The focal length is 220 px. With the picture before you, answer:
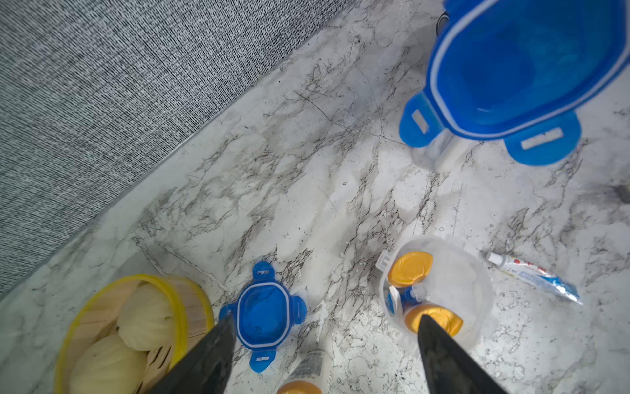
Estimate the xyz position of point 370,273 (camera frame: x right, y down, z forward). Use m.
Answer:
(0.066, 0.093, 0.301)

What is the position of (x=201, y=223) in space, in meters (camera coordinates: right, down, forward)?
(-0.193, 0.034, 0.354)

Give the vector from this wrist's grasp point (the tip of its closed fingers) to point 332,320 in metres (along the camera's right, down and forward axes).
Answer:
(0.014, 0.097, 0.194)

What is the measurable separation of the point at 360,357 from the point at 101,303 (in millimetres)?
347

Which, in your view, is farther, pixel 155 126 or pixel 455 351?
pixel 155 126

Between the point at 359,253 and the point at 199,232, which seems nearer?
the point at 359,253

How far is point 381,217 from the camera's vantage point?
1.057 feet

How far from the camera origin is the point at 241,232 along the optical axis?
34.0 centimetres

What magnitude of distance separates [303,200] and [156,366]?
277 mm

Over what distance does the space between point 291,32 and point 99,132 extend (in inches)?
15.44

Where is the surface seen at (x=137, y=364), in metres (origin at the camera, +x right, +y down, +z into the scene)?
(-0.227, 0.189, 0.271)

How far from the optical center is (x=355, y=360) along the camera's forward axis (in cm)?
27.3

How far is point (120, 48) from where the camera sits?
323 mm

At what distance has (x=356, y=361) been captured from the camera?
272 millimetres

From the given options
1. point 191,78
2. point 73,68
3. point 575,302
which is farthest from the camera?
point 191,78

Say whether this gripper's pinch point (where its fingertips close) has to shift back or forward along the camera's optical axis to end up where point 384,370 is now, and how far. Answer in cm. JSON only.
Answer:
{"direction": "forward", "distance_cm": 17.0}

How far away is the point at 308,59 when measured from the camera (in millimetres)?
432

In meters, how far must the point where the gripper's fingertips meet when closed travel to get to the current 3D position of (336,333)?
0.219

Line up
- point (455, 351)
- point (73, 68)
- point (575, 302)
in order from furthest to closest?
point (73, 68), point (575, 302), point (455, 351)

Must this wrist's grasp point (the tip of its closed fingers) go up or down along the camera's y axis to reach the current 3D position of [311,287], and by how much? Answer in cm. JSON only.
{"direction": "down", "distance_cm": 6.2}

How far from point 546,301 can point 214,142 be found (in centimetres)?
53.0

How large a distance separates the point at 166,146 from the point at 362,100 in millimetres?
390

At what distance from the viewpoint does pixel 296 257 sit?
0.319 meters

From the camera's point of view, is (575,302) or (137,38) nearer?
(575,302)

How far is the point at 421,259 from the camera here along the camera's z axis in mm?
191

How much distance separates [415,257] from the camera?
192mm

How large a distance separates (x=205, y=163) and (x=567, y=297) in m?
0.533
